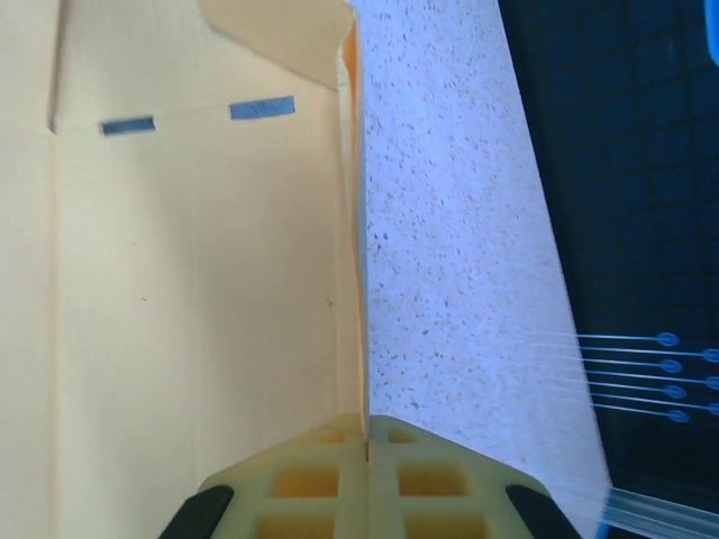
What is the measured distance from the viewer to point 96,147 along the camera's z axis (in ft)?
0.53

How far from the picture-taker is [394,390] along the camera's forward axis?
26.5 cm

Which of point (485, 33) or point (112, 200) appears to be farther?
point (485, 33)

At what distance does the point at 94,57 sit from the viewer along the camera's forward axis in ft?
0.51

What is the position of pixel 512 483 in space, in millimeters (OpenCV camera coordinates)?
(22, 30, 63)

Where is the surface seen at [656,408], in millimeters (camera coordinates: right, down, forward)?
(357, 162, 525)

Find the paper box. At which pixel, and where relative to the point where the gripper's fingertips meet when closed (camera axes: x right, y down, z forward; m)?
[191, 281], offset (-0.070, -0.032, 0.084)

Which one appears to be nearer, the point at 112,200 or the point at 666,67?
the point at 112,200

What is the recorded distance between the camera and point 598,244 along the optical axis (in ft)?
1.55

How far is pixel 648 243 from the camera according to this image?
0.44 m

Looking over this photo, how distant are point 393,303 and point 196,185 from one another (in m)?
0.14

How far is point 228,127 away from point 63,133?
0.194ft

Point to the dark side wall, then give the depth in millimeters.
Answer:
(629, 225), 445 millimeters

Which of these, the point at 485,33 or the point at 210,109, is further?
the point at 485,33

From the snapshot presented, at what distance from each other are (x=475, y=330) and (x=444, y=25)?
0.754 ft

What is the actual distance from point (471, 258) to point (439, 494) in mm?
279

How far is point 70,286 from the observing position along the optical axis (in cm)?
15.6

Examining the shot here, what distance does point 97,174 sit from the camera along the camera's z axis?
0.16m

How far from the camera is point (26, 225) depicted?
0.14m
